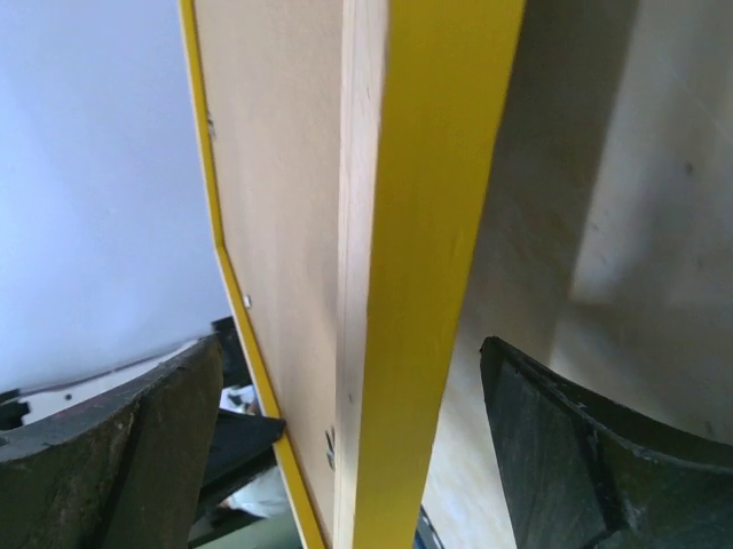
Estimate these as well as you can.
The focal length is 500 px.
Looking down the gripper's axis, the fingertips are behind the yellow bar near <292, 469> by 0.4 inches.
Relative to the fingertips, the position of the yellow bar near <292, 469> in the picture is lower.
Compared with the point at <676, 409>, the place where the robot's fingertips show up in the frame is higher.
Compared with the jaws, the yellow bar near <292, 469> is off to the left.
